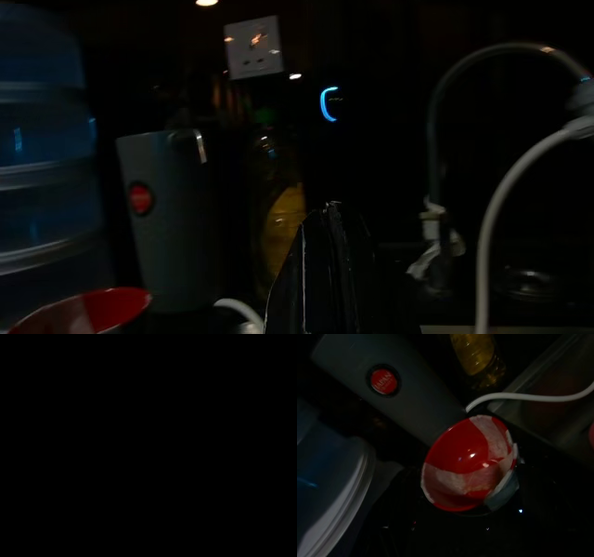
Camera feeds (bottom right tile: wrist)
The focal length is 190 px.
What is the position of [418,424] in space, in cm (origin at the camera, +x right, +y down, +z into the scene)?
(-5.0, -3.8, 32.4)

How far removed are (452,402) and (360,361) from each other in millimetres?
162

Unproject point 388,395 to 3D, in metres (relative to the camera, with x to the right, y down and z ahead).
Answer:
(-0.086, -0.073, 0.274)

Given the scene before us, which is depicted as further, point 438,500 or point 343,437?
point 343,437

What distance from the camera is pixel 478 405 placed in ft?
1.246

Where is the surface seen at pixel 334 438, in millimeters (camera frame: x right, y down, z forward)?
(-211, -16, 354)

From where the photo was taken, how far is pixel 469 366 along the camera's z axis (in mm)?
376

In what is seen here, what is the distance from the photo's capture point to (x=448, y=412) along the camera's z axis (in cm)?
33.9

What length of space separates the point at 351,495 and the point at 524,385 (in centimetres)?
36.8

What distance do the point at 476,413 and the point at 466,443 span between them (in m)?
0.114

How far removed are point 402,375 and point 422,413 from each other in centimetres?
6.8

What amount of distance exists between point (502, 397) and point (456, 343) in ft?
0.426

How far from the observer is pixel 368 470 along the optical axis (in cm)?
27.4

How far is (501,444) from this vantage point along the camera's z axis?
0.795ft

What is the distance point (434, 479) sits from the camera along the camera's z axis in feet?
0.856

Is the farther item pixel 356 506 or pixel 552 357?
pixel 552 357

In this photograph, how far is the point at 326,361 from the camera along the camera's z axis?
0.236 meters

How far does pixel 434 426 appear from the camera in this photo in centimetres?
33.5

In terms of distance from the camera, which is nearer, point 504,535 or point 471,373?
point 504,535

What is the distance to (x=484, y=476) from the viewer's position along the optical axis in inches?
10.33

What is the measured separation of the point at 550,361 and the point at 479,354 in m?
0.149
